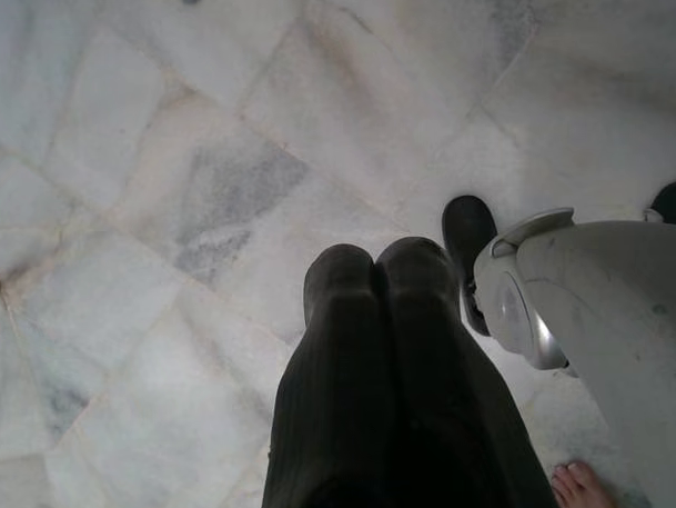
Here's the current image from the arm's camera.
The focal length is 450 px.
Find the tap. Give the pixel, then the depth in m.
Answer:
Not in frame
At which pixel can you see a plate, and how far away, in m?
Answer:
Plate not visible
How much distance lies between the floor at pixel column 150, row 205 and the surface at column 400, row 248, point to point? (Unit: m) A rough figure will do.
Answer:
0.67
